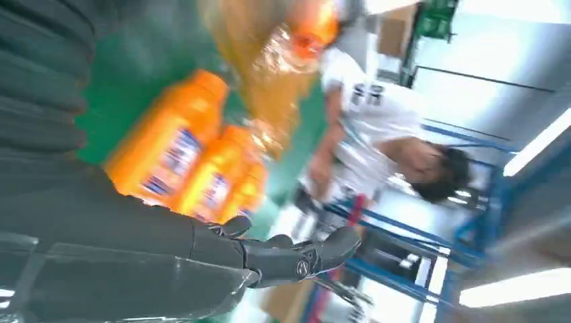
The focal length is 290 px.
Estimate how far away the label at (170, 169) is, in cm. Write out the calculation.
Real size ≈ 7.9 cm
Opposite edges: (155, 193), (193, 136)
Size in the image = √((193 − 155)² + (193 − 136)²) = 69 px
Distance = focal length × real size / size in the image = 290 × 7.9 / 69 = 33.2 cm
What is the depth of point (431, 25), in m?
3.217
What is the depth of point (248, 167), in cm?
55.8
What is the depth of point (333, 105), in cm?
108.9
